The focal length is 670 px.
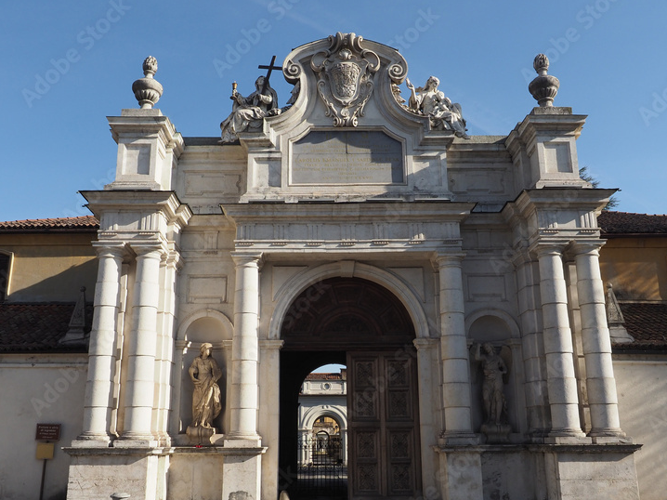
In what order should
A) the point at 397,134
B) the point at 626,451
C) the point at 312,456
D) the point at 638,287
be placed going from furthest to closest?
1. the point at 312,456
2. the point at 638,287
3. the point at 397,134
4. the point at 626,451

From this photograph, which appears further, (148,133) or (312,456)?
(312,456)

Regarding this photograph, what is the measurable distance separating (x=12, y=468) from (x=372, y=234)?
10.3 metres

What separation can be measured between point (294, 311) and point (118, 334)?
4.29 m

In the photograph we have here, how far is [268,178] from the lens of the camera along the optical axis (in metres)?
16.2

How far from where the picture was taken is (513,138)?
16.7 meters

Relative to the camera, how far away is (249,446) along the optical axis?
555 inches

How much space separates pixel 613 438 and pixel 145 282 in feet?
34.5

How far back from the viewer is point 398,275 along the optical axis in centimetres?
1621

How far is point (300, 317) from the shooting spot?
1673 centimetres

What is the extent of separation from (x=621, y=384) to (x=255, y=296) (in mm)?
8920

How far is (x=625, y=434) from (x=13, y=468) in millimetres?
14242

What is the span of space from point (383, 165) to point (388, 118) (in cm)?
122

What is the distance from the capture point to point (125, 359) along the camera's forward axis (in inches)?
585

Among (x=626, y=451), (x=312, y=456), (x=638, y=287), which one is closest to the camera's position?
(x=626, y=451)

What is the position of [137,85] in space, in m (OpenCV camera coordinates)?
(-4.76, -3.99, 16.13)

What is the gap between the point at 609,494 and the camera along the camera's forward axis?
13.6 meters

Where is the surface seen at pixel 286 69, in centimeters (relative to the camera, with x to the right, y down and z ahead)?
(-117, -452, 1662)

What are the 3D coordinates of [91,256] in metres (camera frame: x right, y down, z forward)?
(-7.57, 0.21, 20.70)

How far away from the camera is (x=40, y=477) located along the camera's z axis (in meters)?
15.8

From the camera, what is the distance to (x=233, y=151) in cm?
1676

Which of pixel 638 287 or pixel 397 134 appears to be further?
pixel 638 287

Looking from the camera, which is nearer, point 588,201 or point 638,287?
point 588,201
